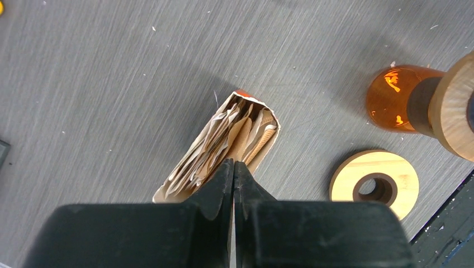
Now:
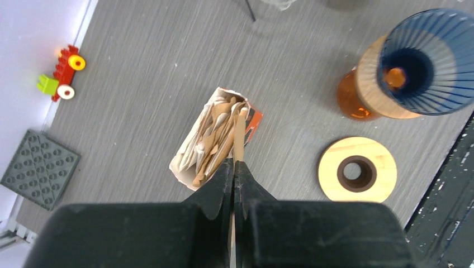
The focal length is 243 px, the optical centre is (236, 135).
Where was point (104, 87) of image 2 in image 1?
[41, 49]
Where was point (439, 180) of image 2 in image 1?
[453, 199]
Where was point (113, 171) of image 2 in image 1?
[62, 168]
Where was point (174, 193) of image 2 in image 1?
[148, 199]
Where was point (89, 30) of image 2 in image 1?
out of view
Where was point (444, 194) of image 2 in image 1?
[454, 213]
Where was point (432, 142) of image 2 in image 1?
[458, 160]
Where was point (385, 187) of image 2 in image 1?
[403, 208]
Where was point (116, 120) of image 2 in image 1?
[63, 100]
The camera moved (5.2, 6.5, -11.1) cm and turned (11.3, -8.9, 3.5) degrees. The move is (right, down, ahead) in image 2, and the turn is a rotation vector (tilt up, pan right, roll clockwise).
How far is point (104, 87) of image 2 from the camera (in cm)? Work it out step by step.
Match in image 1: (41, 49)
Lens distortion: small
Without the rotation = (41, 49) rotated by (-11.3, 8.9, -3.5) degrees = (100, 115)
Disparity in y = 115 − 87 = 28 px
Pixels from centre = 115 − 135 = -20 px
Depth = (focal length × move down − pixels from centre × move ahead) / disparity = (243 × 6.5 − (-20) × (-11.1)) / 28 = (1579.5 − 222) / 28 = 1357.5 / 28 = 48.5 cm
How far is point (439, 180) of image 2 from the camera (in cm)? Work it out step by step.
Match in image 1: (453, 199)
Lens distortion: small
Without the rotation = (453, 199) rotated by (-11.3, 8.9, -3.5) degrees = (562, 253)
Disparity in x = 562 − 439 = 123 px
Pixels from centre = 562 − 236 = 326 px
Depth = (focal length × move right − pixels from centre × move ahead) / disparity = (243 × 5.2 − 326 × (-11.1)) / 123 = (1263.6 − (-3618.6)) / 123 = 4882.2 / 123 = 39.7 cm
